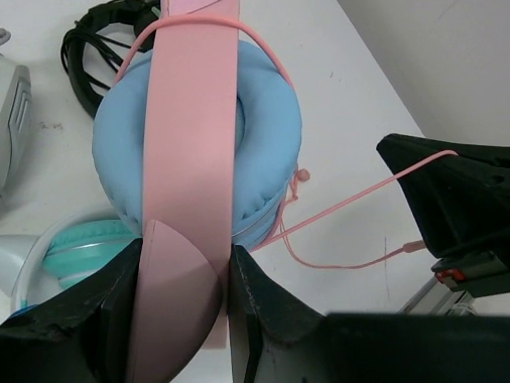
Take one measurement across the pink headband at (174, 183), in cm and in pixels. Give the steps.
Real size ≈ 2.8 cm
Endpoints: (142, 181), (231, 188)
Apparent size = √((231 − 142)² + (188 − 181)²) = 89 px
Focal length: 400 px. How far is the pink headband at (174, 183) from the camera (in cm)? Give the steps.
Depth = focal length × real size / apparent size = 400 × 2.8 / 89 = 12.6 cm
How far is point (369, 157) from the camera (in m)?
0.586
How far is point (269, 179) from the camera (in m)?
0.135
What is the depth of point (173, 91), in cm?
12.5
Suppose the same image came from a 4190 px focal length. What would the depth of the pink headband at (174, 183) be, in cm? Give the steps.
Depth = focal length × real size / apparent size = 4190 × 2.8 / 89 = 131.8 cm
